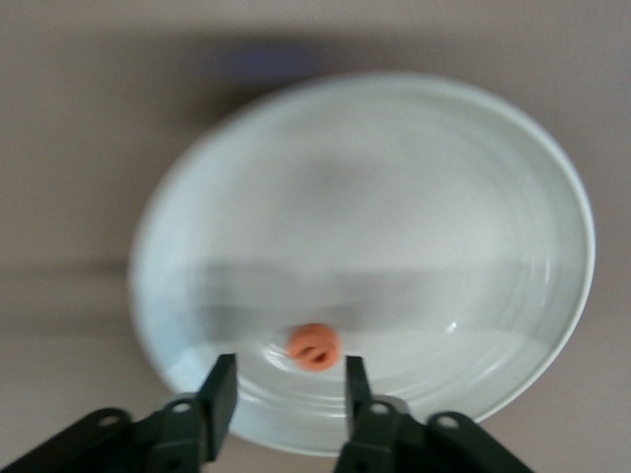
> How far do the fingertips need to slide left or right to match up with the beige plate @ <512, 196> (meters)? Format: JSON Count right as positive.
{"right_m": 0.093}
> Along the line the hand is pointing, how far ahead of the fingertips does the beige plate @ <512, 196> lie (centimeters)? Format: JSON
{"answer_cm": 0.5}
